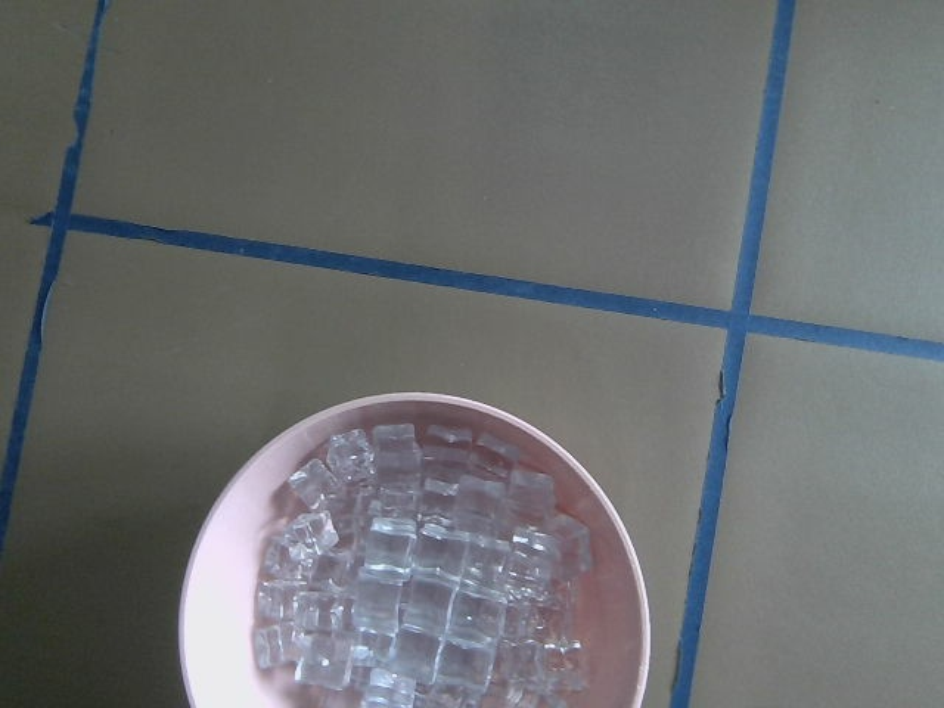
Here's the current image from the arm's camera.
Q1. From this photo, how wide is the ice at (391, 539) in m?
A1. ~0.023 m

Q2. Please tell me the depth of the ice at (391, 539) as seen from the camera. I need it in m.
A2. ~0.335 m

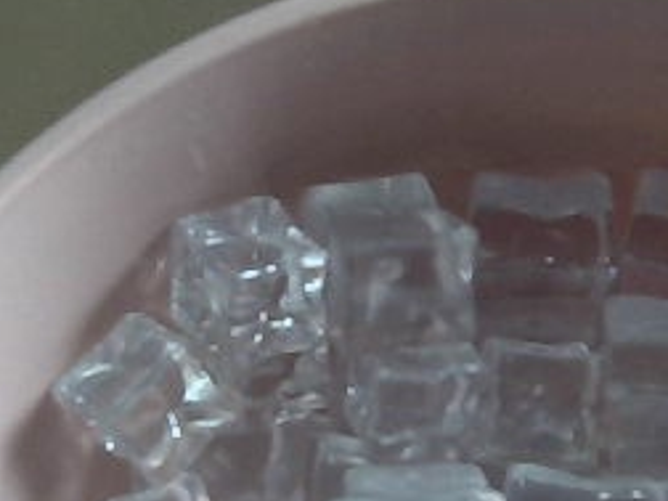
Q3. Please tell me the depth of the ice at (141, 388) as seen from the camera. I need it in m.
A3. ~0.192 m

